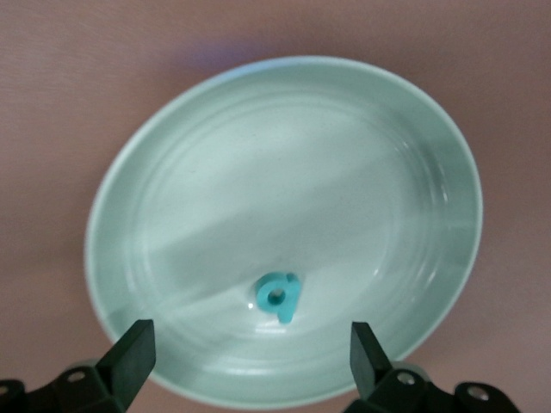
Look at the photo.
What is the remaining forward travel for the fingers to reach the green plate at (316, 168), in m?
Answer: Approx. 0.017 m.
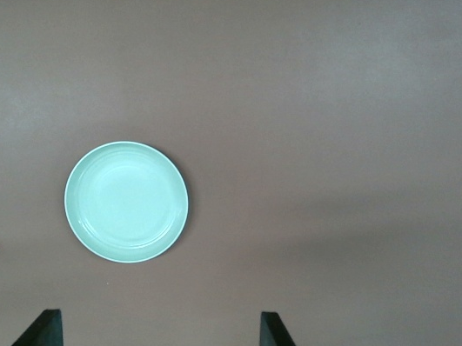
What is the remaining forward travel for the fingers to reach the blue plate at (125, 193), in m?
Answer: Approx. 0.401 m.
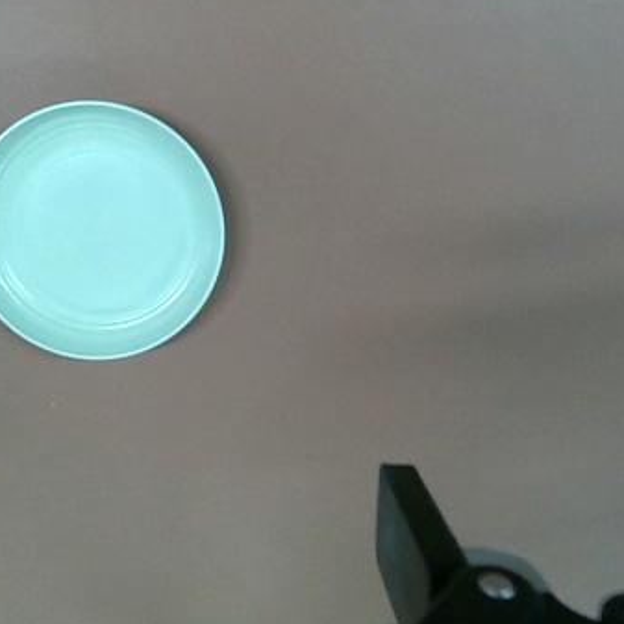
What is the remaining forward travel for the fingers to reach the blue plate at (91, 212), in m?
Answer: Approx. 0.401 m.
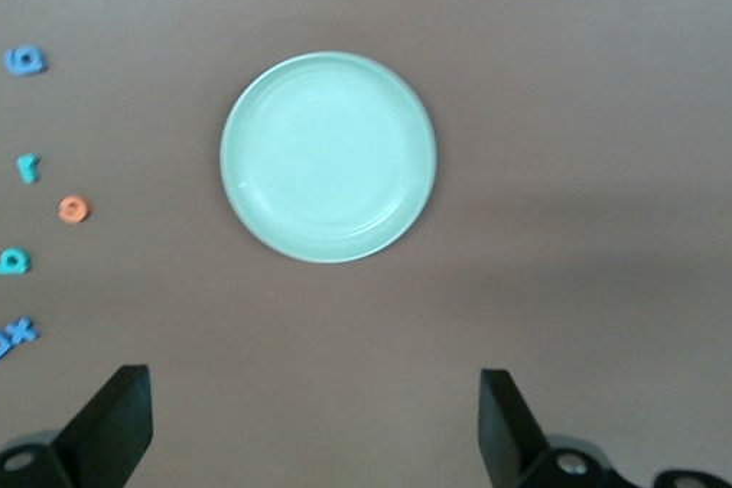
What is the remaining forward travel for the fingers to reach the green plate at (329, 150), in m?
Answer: Approx. 0.386 m.
